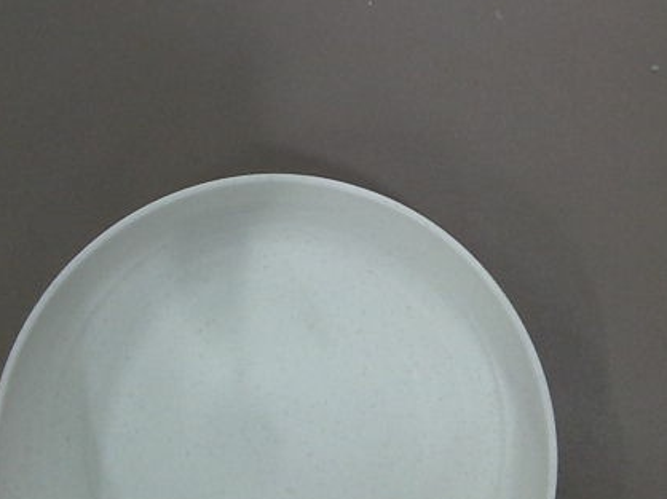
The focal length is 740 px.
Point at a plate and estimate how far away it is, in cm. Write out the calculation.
Location: (276, 356)
Edge pixels: (10, 354), (535, 354)
Size in pixels = 535 − 10 = 525 px
Physical size ≈ 18.2 cm
Depth = focal length × physical size / size in pixels = 740 × 18.2 / 525 = 25.7 cm
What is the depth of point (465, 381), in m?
0.281
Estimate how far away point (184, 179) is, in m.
0.291
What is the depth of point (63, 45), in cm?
29.3
